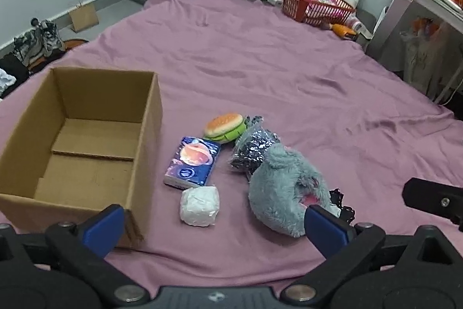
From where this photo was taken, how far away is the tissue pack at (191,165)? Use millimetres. 338mm
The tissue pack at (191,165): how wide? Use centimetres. 4.8cm
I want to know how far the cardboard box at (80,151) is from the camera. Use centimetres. 35.0cm
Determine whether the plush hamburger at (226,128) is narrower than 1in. no
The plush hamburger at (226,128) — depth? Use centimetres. 36.8cm
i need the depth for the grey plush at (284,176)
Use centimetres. 27.9cm
